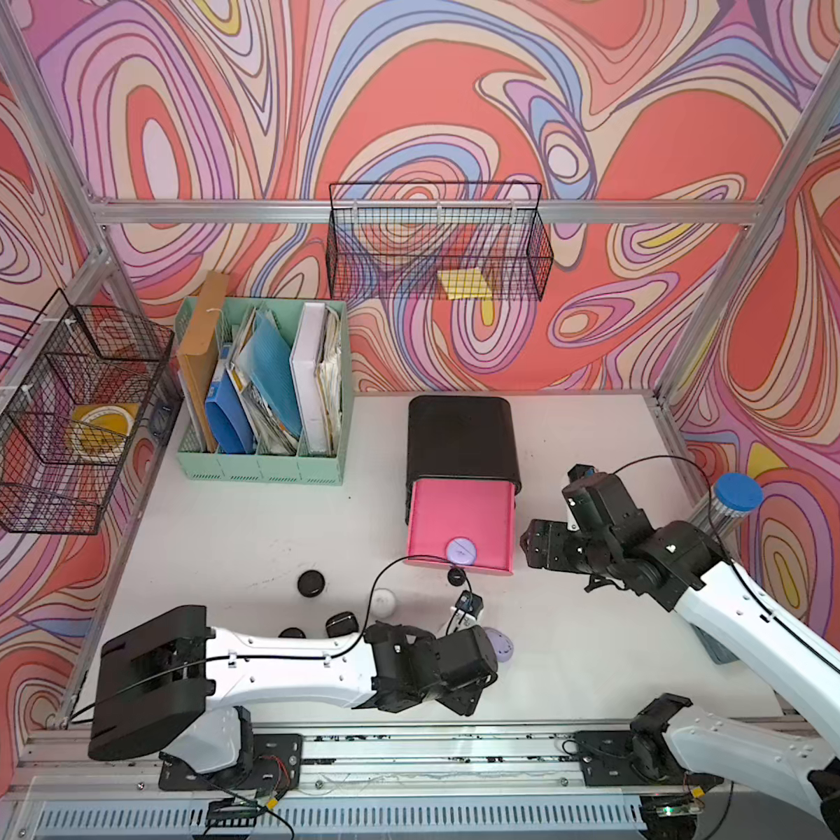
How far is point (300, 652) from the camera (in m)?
0.50
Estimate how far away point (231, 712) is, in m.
0.45
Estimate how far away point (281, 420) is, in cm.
100.5
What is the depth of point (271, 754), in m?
0.75
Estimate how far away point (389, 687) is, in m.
0.55
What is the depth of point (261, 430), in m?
1.04
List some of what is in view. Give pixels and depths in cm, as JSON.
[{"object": "blue folder", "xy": [230, 425], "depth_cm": 95.1}, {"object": "green file organizer box", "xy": [281, 414], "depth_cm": 99.9}, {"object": "white binder", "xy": [313, 430], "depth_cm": 104.7}]
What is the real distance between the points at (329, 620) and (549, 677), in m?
0.37
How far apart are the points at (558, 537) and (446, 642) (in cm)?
21.5
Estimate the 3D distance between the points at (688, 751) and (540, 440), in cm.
64.8
